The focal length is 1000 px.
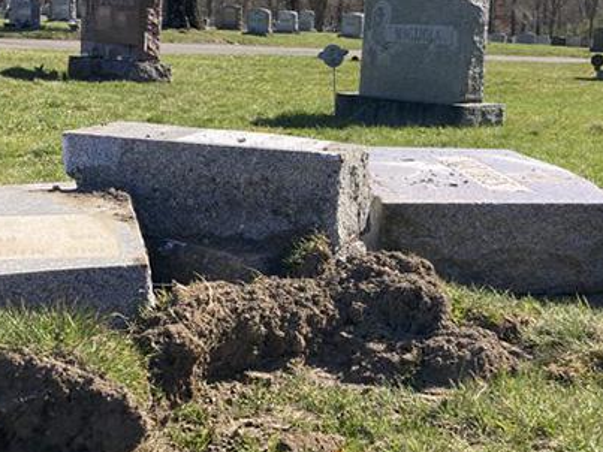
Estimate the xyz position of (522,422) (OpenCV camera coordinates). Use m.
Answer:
(0.71, 0.63, 3.17)

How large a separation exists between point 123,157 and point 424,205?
1.40 metres

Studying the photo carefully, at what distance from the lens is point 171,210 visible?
4420 mm

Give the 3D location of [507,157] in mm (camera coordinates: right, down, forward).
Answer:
(1290, -423, 6287)

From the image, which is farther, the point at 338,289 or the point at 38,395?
the point at 338,289

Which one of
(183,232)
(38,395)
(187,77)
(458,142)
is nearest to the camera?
(38,395)

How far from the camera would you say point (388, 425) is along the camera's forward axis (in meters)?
3.07

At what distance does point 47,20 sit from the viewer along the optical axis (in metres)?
38.8

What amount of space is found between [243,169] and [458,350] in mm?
1273

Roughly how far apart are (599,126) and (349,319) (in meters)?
8.87

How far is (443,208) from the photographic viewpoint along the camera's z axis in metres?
4.71

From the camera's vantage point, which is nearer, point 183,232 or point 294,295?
point 294,295

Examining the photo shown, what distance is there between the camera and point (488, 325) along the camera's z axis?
3.92 metres

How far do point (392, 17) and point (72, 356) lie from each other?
9.53 metres

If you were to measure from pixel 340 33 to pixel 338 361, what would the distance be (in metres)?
39.3

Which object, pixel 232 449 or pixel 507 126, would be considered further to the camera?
pixel 507 126

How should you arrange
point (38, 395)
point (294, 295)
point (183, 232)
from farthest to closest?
point (183, 232) → point (294, 295) → point (38, 395)

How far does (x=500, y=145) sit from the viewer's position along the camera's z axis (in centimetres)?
987

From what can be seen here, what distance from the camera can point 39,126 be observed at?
31.3 feet

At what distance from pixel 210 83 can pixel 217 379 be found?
513 inches

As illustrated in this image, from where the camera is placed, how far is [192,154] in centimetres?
435

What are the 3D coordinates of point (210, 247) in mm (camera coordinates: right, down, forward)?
(-379, 91, 4157)

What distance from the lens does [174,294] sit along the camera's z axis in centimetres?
343
